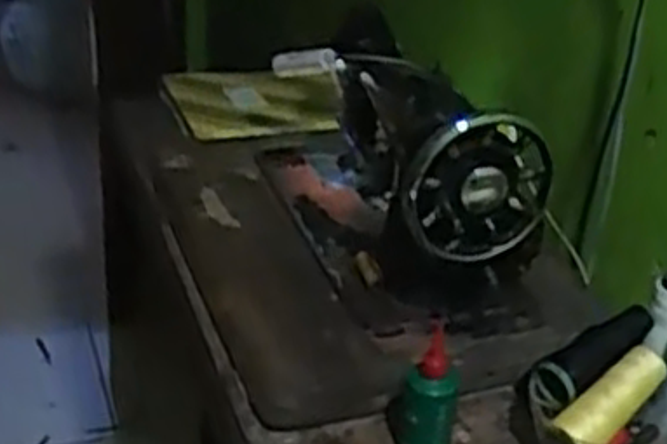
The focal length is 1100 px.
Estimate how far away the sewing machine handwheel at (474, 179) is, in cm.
95.7
